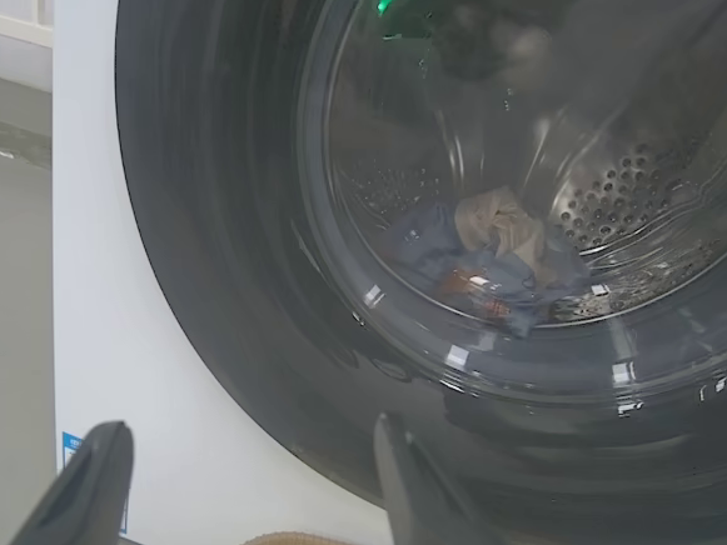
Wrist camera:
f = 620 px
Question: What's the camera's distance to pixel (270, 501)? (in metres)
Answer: Depth: 0.460 m.

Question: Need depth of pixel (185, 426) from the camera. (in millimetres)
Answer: That's 442 mm.

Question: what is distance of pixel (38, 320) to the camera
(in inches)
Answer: It's 29.3 in away.

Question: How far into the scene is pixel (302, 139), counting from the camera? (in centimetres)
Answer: Somewhere near 35.6 cm.

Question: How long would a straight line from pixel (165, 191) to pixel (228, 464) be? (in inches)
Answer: I get 9.0 in.

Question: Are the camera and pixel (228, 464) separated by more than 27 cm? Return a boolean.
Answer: True

